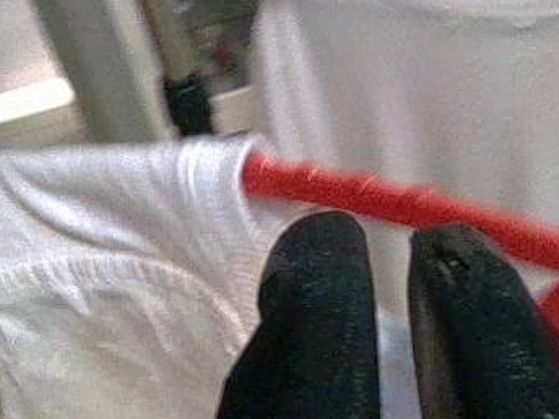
> depth from camera for pixel <220, 414>
about 2.7 inches
> Work out how far pixel <203, 293> is from the camera's viewpoint.
about 8.8 inches
> Give the 3D distance separating pixel <220, 414> and pixel <286, 73>.
about 18.4 inches
> What distance is pixel <286, 73> from the camera at?
about 20.4 inches
> Tell me the distance between the camera and pixel <88, 182>.
about 9.1 inches
> What is the distance between the camera and pixel <148, 202>?
about 8.7 inches
> how far is it pixel <88, 182> to pixel <109, 228>
about 0.7 inches
